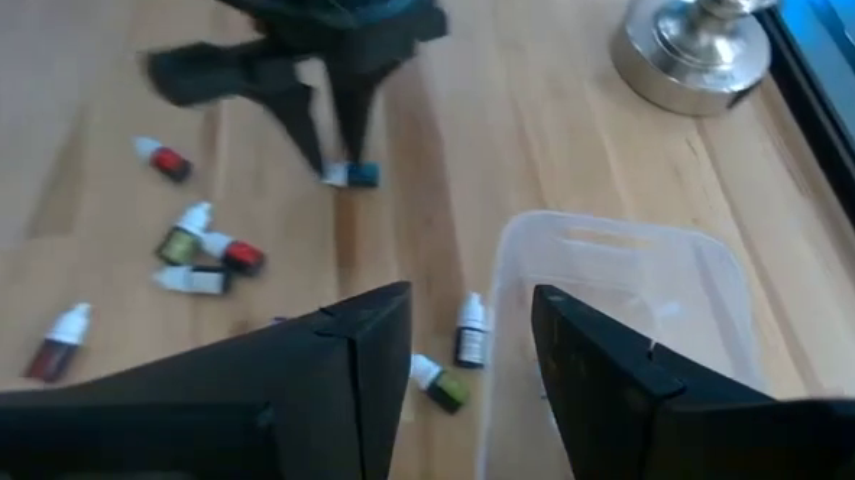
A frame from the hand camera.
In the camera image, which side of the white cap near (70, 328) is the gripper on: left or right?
Right.
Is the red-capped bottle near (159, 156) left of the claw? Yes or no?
Yes.
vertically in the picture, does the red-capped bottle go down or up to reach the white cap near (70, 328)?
Down.
